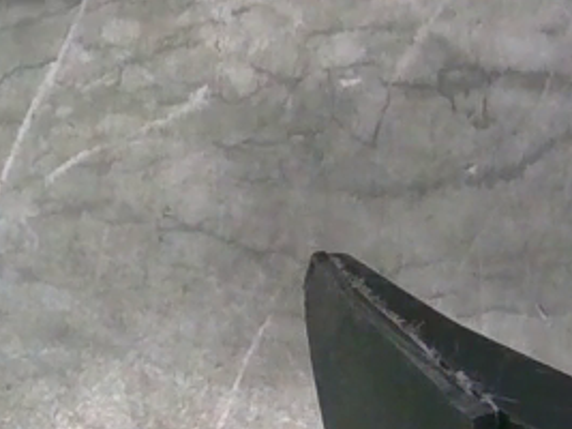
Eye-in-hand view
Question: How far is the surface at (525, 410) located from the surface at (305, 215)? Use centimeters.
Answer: I get 11.1 centimeters.

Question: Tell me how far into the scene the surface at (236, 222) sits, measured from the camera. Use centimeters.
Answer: Maybe 20.0 centimeters.

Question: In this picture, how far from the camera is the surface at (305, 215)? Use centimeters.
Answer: Approximately 19.5 centimeters.

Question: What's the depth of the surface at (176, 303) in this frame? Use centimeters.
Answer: Depth: 20.5 centimeters.

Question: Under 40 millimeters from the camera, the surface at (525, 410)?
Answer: No

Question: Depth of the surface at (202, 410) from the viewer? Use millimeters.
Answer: Roughly 204 millimeters from the viewpoint.

